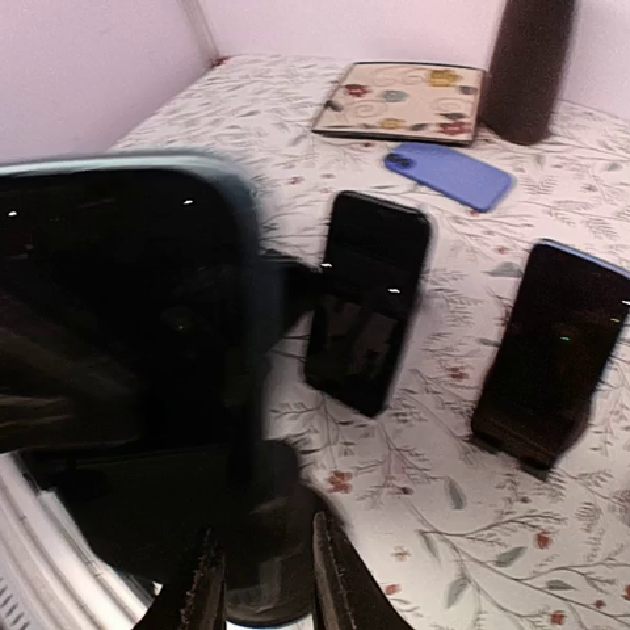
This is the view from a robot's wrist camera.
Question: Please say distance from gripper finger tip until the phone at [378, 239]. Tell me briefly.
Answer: 20.5 centimeters, roughly.

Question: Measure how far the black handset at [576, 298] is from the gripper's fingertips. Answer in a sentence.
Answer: I'd put it at 21.4 centimeters.

